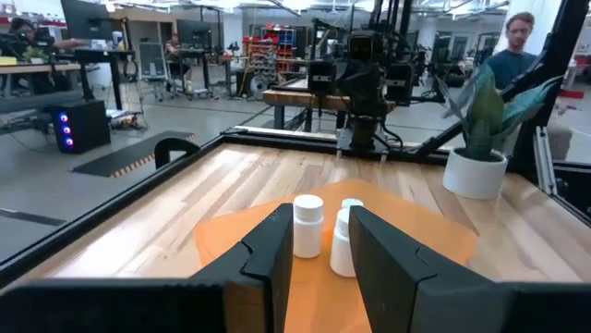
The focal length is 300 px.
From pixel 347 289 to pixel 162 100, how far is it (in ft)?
18.075

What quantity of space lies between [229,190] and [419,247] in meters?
0.509

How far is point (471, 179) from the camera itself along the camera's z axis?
1.810 feet

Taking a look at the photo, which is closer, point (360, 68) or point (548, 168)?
point (360, 68)

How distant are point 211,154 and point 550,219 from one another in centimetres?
68.9

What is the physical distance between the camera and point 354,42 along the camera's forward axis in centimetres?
54.1

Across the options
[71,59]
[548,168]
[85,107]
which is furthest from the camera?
[71,59]

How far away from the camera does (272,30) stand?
436.8cm

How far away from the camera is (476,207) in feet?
1.738

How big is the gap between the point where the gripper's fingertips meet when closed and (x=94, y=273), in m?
0.358

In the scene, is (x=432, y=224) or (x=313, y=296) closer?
(x=313, y=296)

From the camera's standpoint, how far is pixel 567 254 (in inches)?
16.12

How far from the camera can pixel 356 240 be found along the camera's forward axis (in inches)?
3.67

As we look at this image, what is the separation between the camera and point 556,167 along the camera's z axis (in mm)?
643

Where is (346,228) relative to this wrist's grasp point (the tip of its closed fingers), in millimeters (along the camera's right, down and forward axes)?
(45, 47, 225)

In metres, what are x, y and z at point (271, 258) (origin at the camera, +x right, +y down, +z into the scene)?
(-0.006, 0.020, 0.067)

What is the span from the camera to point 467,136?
566mm

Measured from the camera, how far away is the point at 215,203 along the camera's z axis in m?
0.506

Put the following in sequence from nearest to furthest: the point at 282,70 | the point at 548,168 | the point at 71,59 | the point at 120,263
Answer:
the point at 120,263 < the point at 548,168 < the point at 71,59 < the point at 282,70

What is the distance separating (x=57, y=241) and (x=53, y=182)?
281.3cm

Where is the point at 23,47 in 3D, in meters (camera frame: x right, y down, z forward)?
(-2.849, -1.262, 3.079)

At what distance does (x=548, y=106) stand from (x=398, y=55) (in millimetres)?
331

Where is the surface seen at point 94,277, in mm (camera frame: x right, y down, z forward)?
(-233, 123, 339)

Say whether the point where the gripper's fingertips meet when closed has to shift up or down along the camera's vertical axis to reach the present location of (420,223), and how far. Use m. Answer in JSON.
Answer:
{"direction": "down", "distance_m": 0.053}

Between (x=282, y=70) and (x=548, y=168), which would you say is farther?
(x=282, y=70)

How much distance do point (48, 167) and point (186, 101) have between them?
2622mm

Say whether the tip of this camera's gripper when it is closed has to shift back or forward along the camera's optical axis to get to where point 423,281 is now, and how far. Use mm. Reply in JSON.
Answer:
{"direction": "back", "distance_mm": 52}
